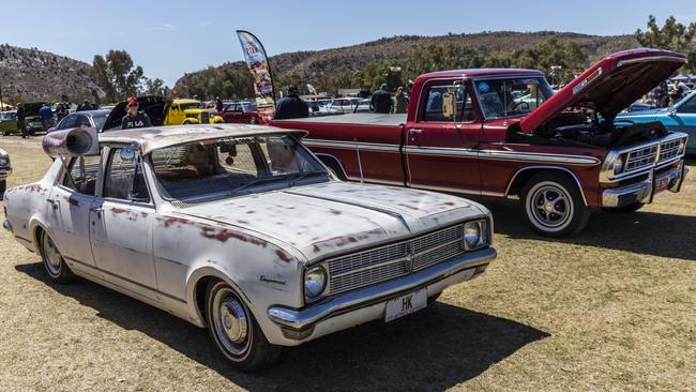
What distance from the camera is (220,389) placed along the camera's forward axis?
3.78 metres

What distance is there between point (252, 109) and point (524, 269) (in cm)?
2408

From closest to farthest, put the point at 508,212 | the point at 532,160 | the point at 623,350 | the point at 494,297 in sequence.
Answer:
the point at 623,350
the point at 494,297
the point at 532,160
the point at 508,212

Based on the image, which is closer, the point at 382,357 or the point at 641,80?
the point at 382,357

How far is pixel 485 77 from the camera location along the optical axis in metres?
7.74

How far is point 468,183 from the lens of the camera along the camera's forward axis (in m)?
7.56

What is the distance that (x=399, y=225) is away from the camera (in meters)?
3.89

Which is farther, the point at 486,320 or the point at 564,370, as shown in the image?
the point at 486,320

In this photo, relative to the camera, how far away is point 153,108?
57.2 feet

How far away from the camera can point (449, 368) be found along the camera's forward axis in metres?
3.91

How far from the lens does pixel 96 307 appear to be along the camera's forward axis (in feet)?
17.5

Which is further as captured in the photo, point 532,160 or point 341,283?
point 532,160

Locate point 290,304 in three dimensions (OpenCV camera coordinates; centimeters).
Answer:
(-31, 59, 343)

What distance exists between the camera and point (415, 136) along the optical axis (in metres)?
7.91

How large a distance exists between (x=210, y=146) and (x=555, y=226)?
4.00 m

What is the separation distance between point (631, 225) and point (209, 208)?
536cm

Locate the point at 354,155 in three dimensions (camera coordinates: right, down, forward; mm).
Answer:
(95, -551, 8617)

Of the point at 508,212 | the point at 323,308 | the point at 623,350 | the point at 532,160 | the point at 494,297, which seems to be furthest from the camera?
the point at 508,212

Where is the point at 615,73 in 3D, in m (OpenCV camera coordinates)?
(2.77, -1.27, 6.52)

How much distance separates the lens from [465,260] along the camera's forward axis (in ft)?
13.9

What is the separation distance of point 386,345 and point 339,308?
3.09ft

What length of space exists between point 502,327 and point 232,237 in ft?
6.92

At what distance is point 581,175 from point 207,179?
396 centimetres
